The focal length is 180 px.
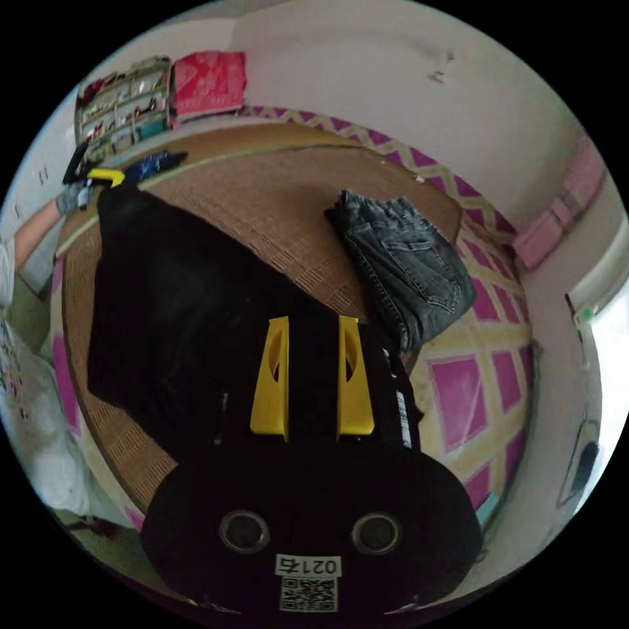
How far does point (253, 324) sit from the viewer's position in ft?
0.89

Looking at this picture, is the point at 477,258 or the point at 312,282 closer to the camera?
the point at 312,282

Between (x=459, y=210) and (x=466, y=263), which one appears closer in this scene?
(x=466, y=263)

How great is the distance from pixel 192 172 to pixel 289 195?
428 millimetres

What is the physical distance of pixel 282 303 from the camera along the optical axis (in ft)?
0.97

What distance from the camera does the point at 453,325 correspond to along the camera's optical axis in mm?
390

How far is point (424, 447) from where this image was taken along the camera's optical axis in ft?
0.82

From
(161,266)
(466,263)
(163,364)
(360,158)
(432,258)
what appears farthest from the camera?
(360,158)

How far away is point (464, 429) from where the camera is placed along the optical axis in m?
0.28

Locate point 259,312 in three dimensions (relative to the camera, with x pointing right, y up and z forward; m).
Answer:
(-0.089, 0.011, 0.283)

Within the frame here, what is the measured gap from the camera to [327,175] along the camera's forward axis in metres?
0.61

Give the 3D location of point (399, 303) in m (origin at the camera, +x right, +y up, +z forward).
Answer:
(0.140, 0.027, 0.296)

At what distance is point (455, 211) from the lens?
2.791 feet

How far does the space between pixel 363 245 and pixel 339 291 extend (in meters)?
0.11

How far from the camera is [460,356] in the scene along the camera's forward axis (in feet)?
1.17

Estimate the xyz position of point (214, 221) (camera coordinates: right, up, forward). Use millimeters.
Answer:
(-242, 231, 366)

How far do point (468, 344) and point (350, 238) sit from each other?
0.40 meters

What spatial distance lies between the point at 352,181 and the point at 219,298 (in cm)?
70.5

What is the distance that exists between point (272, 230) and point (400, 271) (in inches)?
11.25

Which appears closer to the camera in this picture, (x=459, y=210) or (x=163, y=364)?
(x=163, y=364)

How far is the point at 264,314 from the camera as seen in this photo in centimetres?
28.4

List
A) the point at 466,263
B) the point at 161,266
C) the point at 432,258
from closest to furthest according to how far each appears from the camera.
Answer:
the point at 161,266 → the point at 432,258 → the point at 466,263

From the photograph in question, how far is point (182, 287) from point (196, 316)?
7.1 cm
